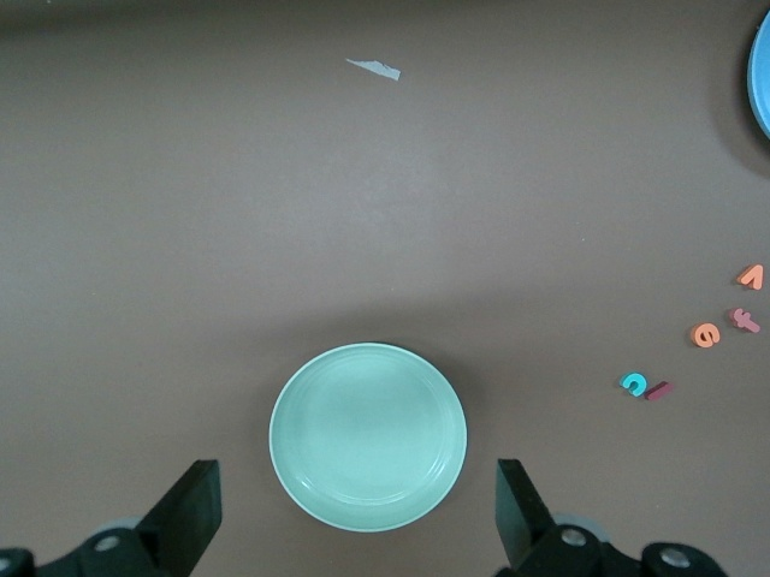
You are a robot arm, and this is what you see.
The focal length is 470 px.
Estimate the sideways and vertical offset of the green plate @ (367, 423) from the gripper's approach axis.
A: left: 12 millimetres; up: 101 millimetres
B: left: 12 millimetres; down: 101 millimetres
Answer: B
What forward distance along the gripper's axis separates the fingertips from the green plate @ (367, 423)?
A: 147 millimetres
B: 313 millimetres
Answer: B
